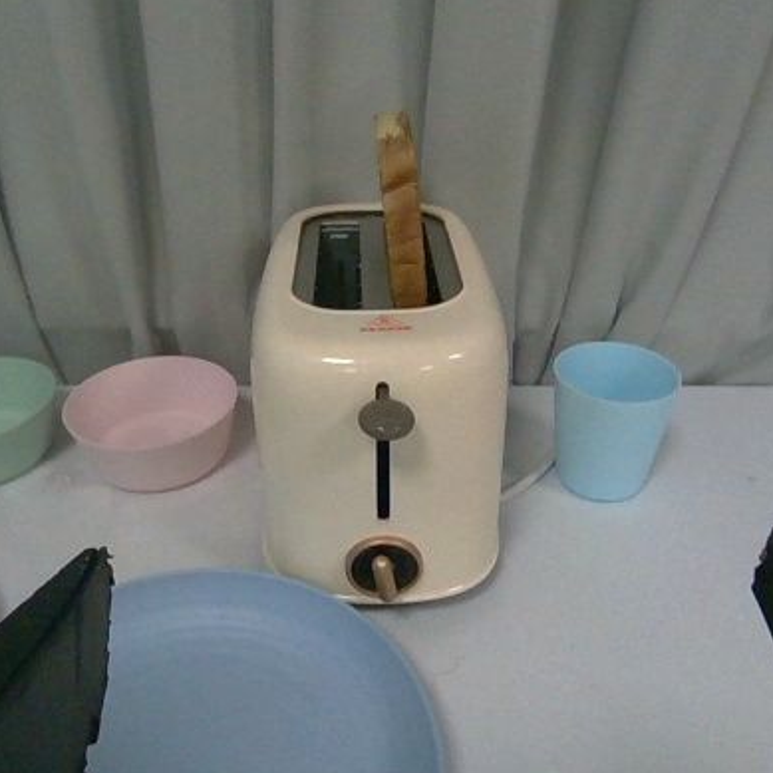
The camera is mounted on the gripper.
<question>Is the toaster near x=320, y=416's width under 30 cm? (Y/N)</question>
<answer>Y</answer>
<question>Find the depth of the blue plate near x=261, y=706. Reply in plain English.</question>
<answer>In this image, the depth of the blue plate near x=261, y=706 is roughly 37.8 cm.</answer>
